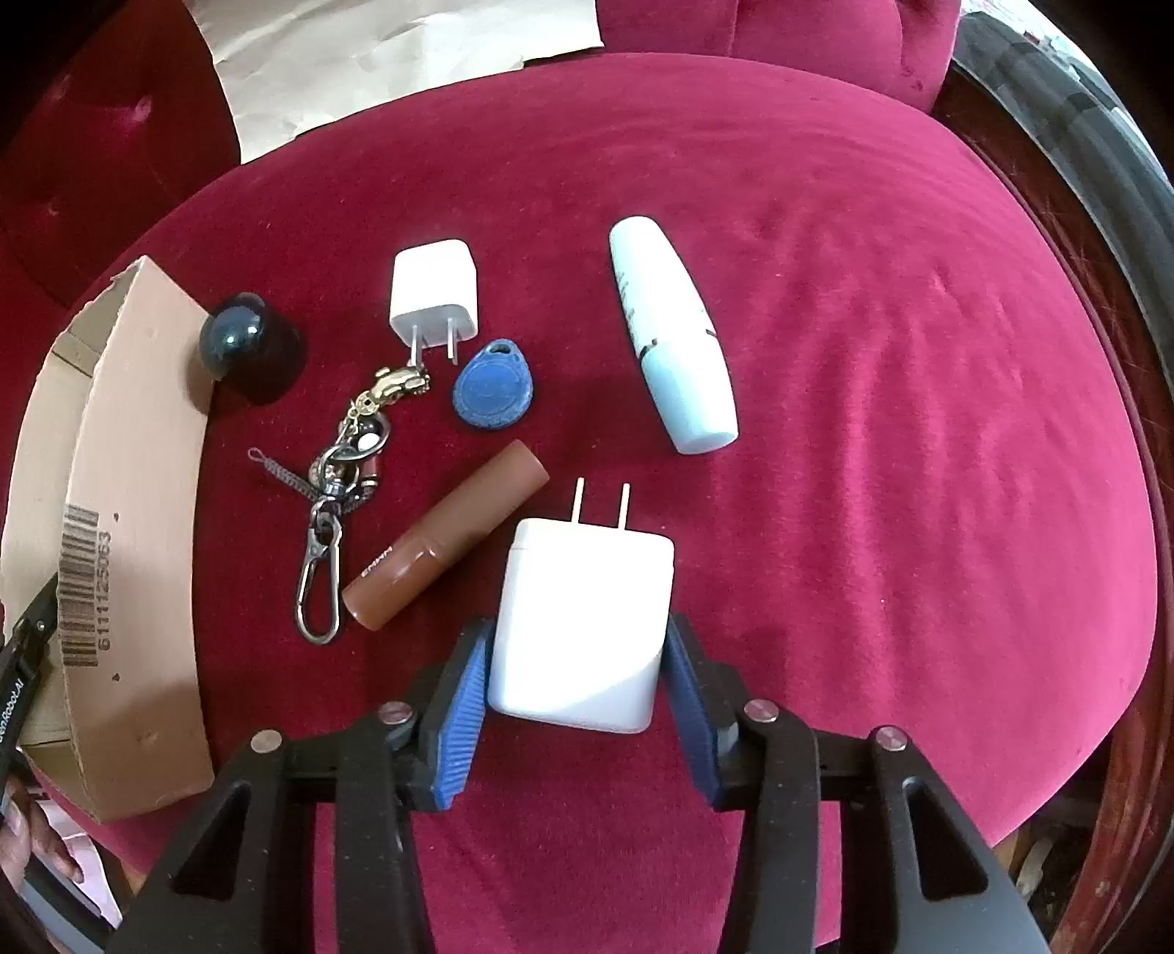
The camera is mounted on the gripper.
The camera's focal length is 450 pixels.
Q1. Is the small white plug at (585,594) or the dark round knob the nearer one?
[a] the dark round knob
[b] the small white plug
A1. b

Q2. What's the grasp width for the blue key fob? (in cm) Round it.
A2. 3 centimeters.

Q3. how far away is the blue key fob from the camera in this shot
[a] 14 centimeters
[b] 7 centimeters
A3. a

